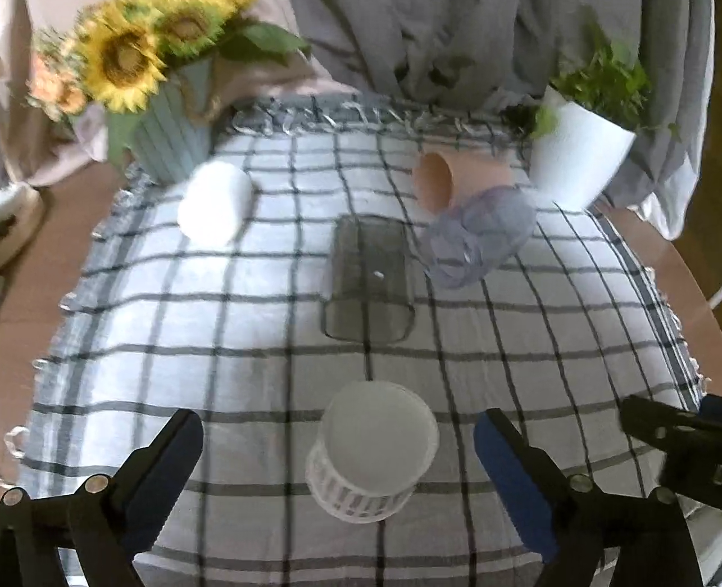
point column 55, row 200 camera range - 0.39 m
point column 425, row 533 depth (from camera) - 0.18 m
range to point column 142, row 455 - 0.07 m
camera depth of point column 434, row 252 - 0.29 m
